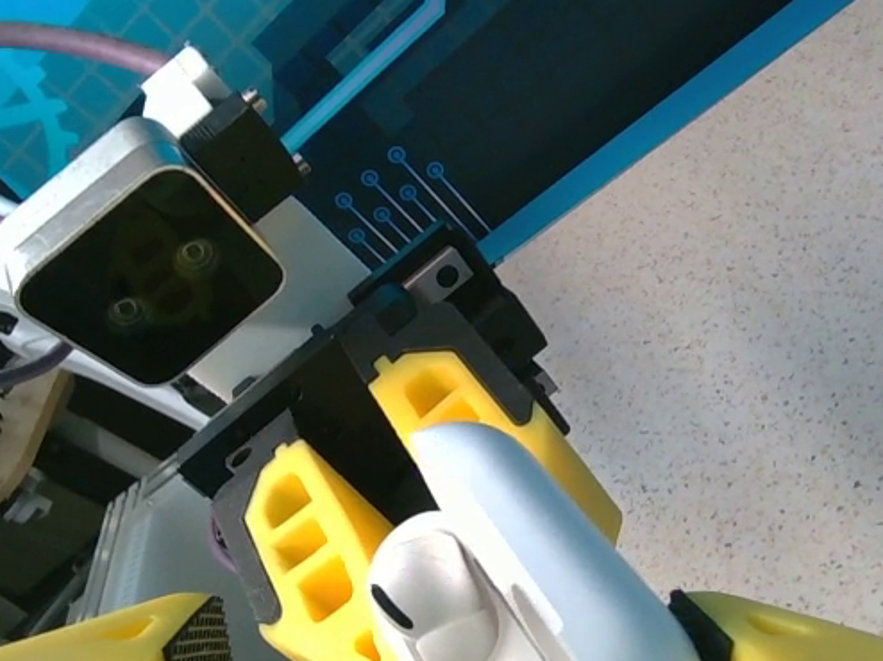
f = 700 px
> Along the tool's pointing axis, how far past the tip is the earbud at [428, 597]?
0.8 centimeters
